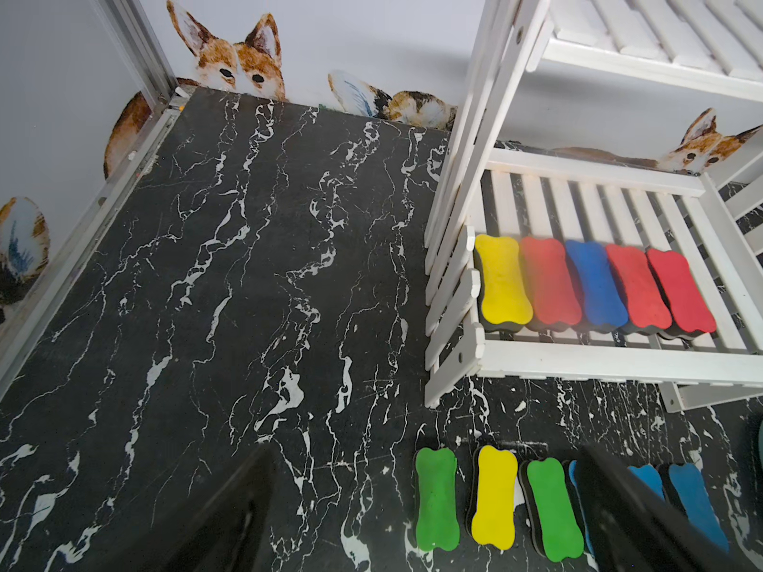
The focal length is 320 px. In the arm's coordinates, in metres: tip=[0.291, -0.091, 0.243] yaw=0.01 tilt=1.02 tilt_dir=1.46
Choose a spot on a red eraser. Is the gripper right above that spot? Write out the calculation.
Red eraser: at (648, 312)
Spot straight below the gripper: (380, 475)
Error right in the image ≈ 0.182 m
Error up in the image ≈ 0.095 m
Image right, in the arm's axes = (cos(yaw), sin(yaw)) = (cos(0.01), sin(0.01)) = (1.000, 0.010)
Image up, in the arm's axes = (-sin(yaw), cos(yaw)) = (-0.010, 1.000)
Move = error right · image right + error up · image up = 0.182 · (1.000, 0.010) + 0.095 · (-0.010, 1.000) = (0.181, 0.097) m
New position = tip + move = (0.291, -0.091) + (0.181, 0.097) = (0.472, 0.006) m
Distance to move = √(0.181² + 0.097²) = 0.205 m
Lined up (within 0.02 m)? 0.205 ≥ 0.02, so no
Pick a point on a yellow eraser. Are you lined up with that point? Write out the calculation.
Yellow eraser: at (492, 521)
Spot straight below the gripper: (380, 475)
Error right in the image ≈ 0.098 m
Error up in the image ≈ -0.033 m
Image right, in the arm's axes = (cos(yaw), sin(yaw)) = (cos(0.01), sin(0.01)) = (1.000, 0.010)
Image up, in the arm's axes = (-sin(yaw), cos(yaw)) = (-0.010, 1.000)
Move = error right · image right + error up · image up = 0.098 · (1.000, 0.010) + (-0.033) · (-0.010, 1.000) = (0.098, -0.032) m
New position = tip + move = (0.291, -0.091) + (0.098, -0.032) = (0.389, -0.123) m
Distance to move = √(0.098² + (-0.032)²) = 0.103 m
Lined up (within 0.02 m)? 0.103 ≥ 0.02, so no
